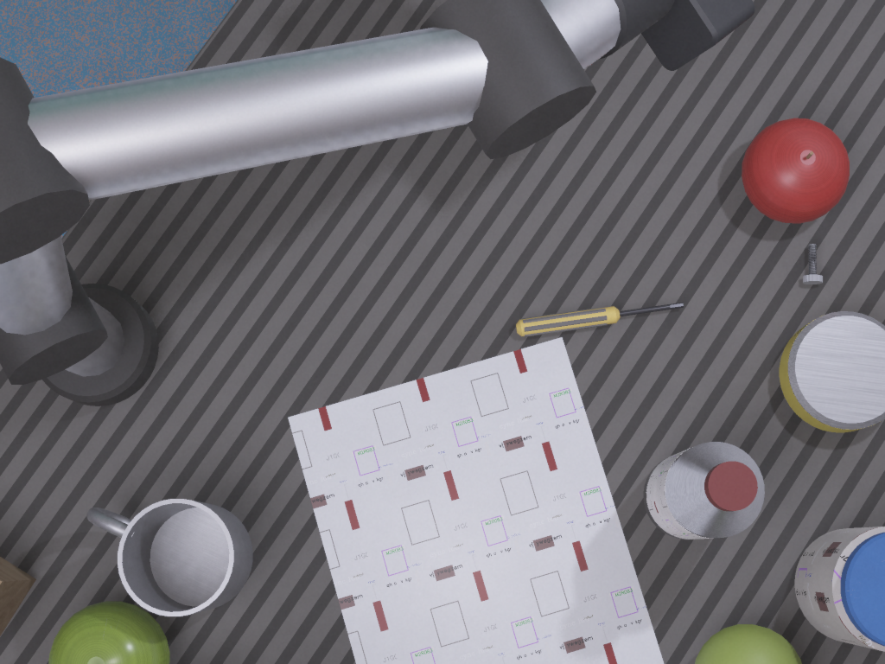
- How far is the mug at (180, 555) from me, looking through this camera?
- 97.7 centimetres.
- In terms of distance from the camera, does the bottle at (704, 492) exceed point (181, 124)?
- Yes.
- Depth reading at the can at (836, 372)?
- 96.5 centimetres.
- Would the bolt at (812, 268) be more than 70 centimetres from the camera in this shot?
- Yes.
